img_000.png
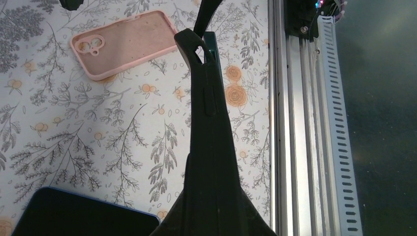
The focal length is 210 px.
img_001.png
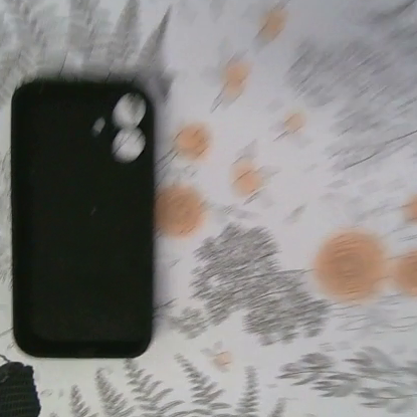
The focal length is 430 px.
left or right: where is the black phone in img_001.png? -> left
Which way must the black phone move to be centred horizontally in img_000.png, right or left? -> right
